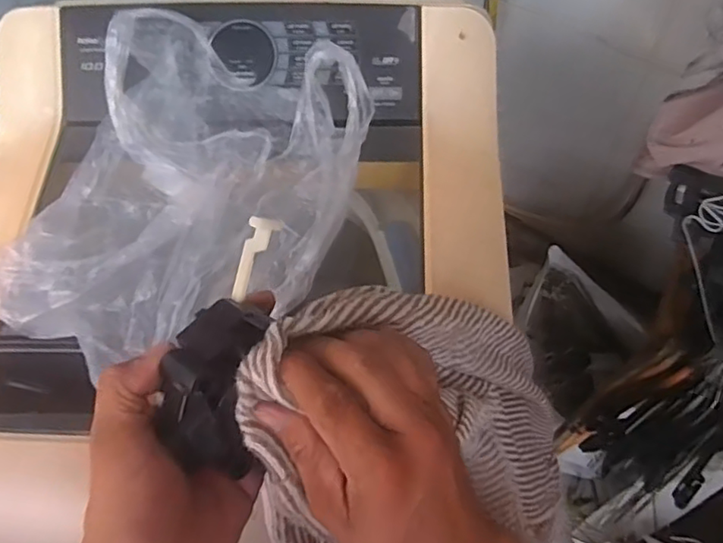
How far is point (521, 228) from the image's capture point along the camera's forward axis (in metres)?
1.48

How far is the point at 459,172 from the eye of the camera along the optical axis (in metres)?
0.58

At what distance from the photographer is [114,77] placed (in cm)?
55.7

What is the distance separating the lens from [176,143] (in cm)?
58.5

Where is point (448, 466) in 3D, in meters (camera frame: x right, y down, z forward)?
(0.042, 0.092, 0.276)

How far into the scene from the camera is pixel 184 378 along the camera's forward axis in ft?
1.00

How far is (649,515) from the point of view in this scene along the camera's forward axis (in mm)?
1028

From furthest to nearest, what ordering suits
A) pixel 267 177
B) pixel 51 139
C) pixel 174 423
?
pixel 51 139 > pixel 267 177 > pixel 174 423

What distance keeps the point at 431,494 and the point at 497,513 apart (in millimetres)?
160

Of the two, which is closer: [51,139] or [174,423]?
[174,423]

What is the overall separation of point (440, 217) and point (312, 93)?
0.18 m

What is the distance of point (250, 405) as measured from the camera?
289mm

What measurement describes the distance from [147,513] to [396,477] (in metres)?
0.12

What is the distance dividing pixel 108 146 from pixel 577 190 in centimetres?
106.6

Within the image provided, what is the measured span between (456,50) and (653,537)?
3.034 ft

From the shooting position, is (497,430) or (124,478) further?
(497,430)

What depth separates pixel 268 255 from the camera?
530 millimetres

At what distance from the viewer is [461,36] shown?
0.58 m

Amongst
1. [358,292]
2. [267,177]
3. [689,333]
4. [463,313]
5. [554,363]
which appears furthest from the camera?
[554,363]

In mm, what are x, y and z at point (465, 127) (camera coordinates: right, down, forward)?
(109, -150, 587)

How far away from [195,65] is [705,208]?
0.55 meters

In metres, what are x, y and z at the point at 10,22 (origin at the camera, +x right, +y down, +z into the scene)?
(-0.368, -0.264, 0.634)

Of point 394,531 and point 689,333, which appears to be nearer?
point 394,531
